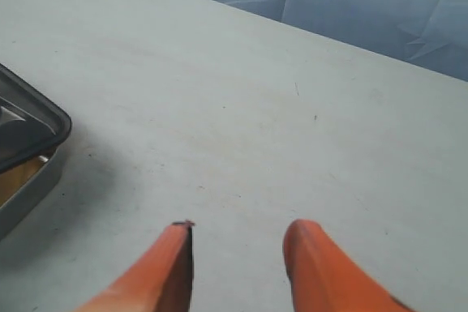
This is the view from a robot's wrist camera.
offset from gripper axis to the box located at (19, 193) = 22.4 cm left, then 11.7 cm down
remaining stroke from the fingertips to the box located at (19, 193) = 26.4 cm
